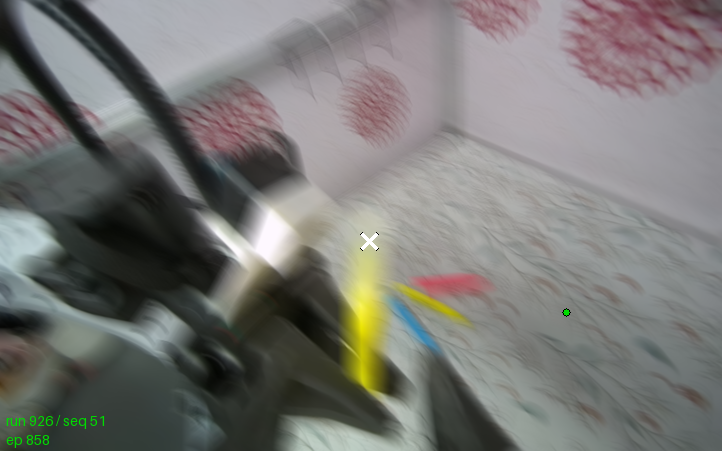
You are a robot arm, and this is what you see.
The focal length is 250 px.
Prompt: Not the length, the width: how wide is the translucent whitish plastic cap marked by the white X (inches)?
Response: Approximately 0.5 in.

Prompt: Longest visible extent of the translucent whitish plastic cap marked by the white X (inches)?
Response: Approximately 1.3 in.

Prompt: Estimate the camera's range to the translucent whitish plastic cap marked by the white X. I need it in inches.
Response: Approximately 3.6 in.

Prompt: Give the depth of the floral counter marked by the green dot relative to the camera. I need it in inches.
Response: Approximately 15.2 in.

